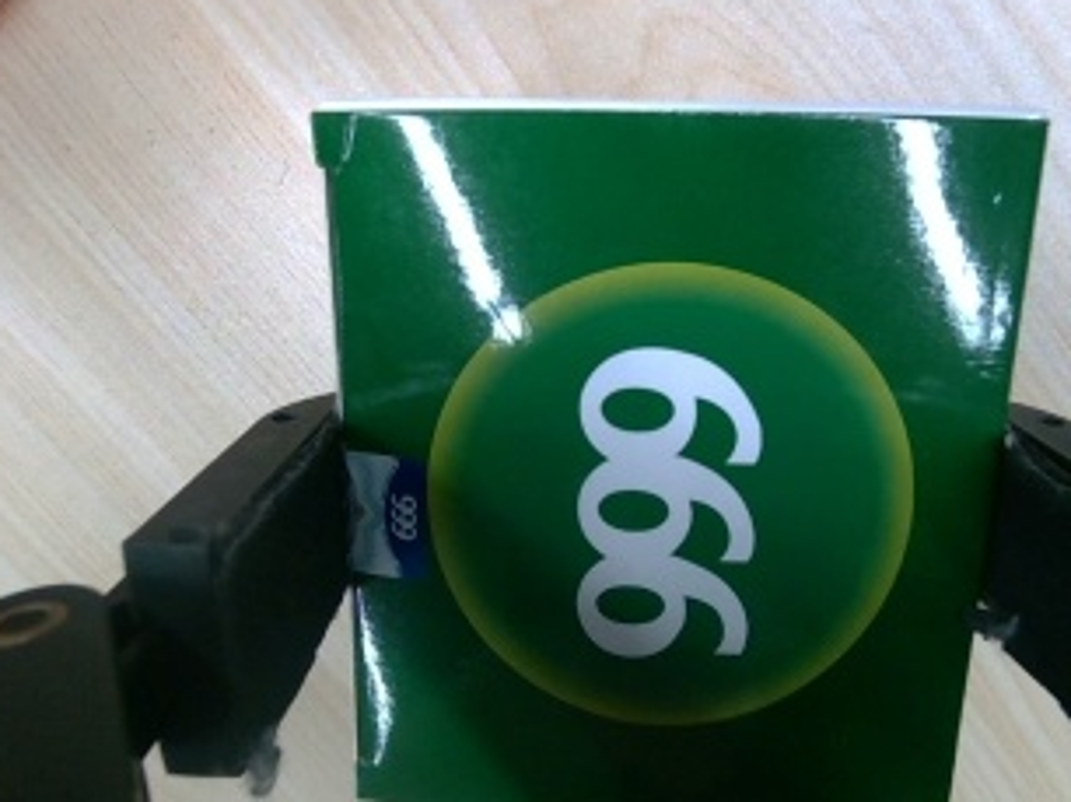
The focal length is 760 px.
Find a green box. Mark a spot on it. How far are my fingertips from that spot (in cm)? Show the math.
Where the fingertips would meet: pixel (643, 425), depth ≈ 11.2 cm
Green box: pixel (680, 302), depth ≈ 8.0 cm
Forward = object depth - fingertip depth = 8.0 - 11.2 = -3.2 cm
Right of the fingertips ≈ 0.1 cm
Down from the fingertips ≈ -1.5 cm
Straight-line distance = √(forward² + right² + down²) = √((-3.2)² + 0.1² + (-1.5)²) = 3.5 cm
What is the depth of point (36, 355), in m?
0.169
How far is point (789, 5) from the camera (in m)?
0.143
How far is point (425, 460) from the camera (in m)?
0.086
